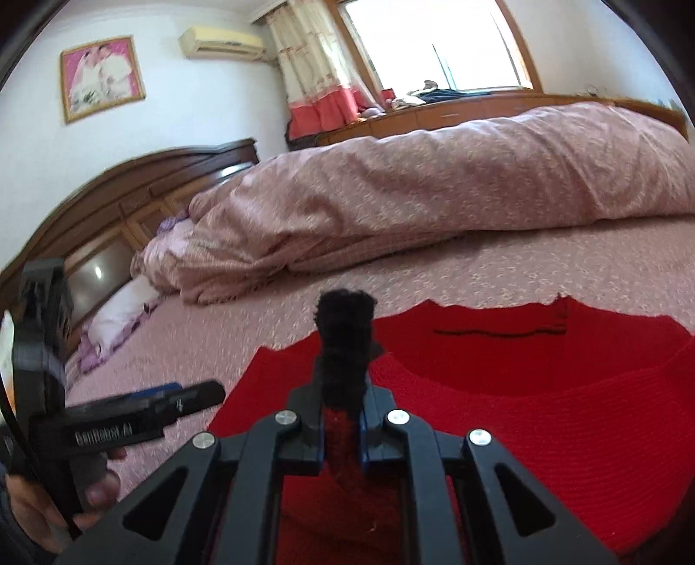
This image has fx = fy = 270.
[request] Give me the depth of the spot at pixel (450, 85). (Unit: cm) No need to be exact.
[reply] 154 cm.
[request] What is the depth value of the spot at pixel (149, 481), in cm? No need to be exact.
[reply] 4 cm.
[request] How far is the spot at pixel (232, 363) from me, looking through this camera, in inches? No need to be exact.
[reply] 12 in.
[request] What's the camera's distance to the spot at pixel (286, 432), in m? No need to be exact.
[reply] 0.07 m.
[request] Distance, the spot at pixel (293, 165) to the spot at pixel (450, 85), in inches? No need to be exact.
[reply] 86 in.
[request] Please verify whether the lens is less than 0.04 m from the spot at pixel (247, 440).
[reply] No.
